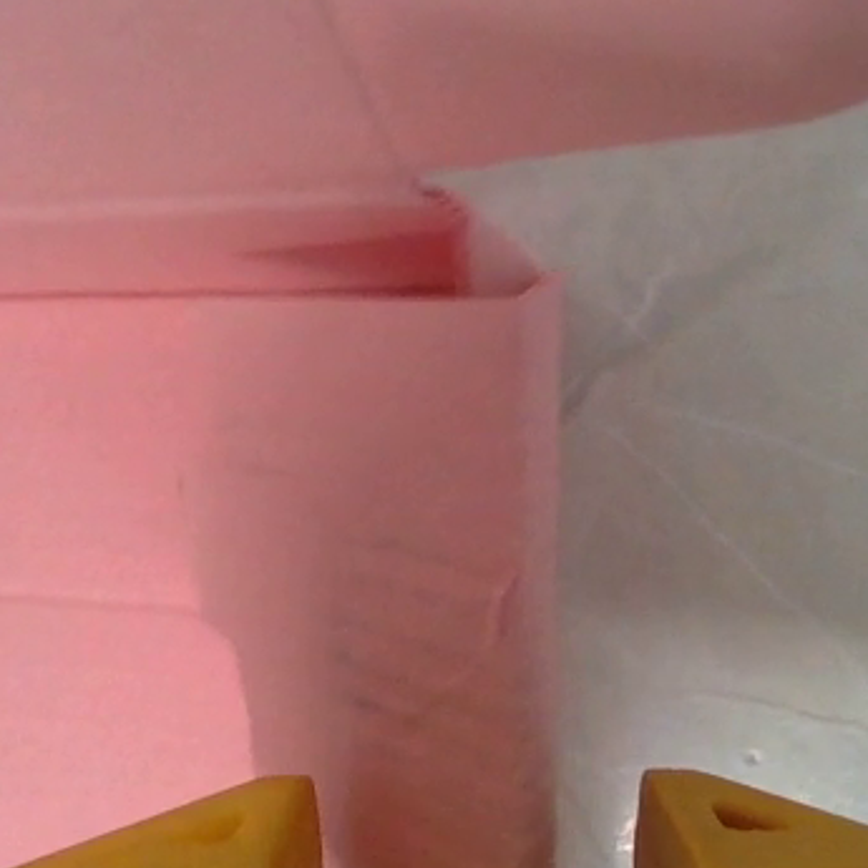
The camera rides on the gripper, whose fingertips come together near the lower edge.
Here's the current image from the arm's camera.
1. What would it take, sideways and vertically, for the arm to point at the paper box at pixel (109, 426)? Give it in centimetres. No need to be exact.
left 5 cm / up 2 cm
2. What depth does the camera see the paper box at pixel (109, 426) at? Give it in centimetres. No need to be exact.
13 cm
